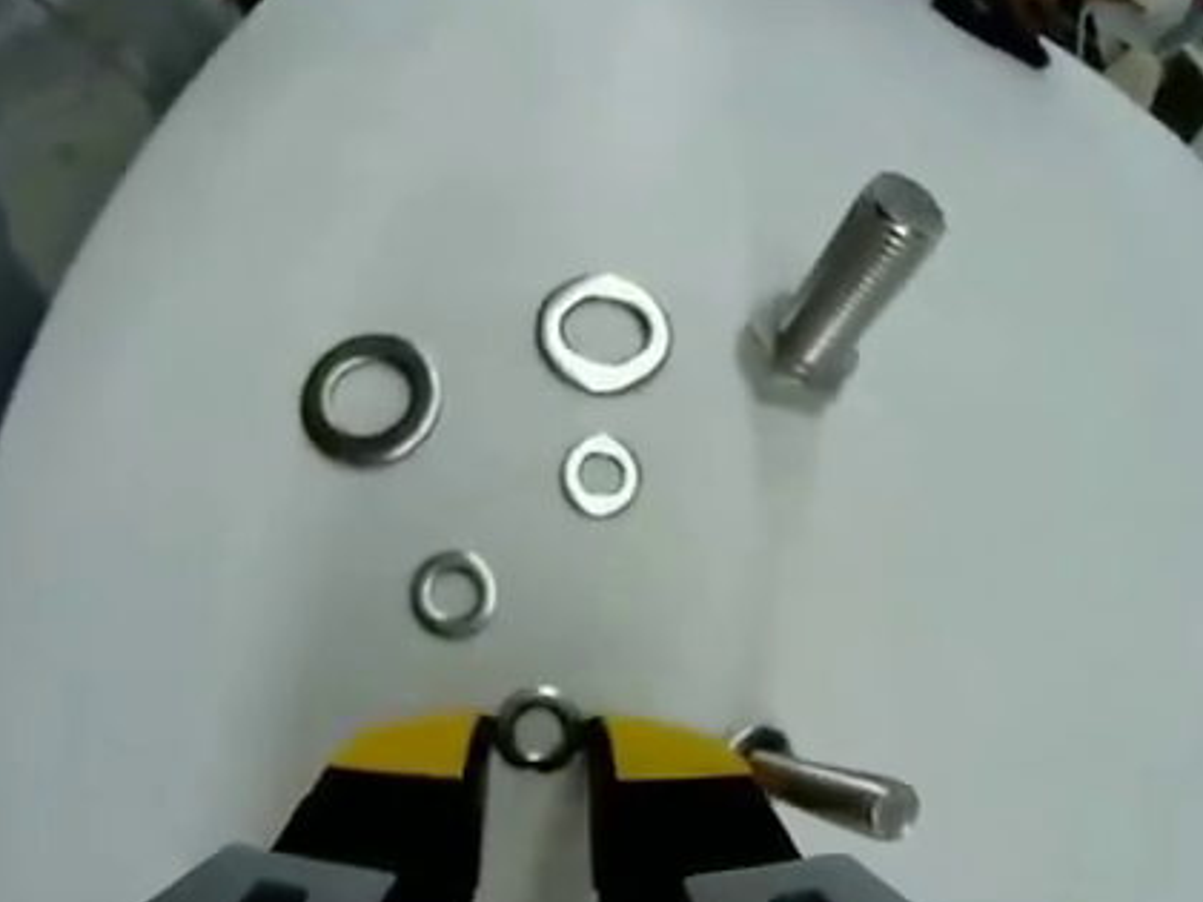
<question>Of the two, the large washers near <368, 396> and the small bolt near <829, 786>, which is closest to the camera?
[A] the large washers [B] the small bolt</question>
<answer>B</answer>
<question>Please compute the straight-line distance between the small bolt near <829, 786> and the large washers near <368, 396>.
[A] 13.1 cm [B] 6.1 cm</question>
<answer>A</answer>
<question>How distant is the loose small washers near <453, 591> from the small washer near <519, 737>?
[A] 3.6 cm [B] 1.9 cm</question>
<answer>A</answer>
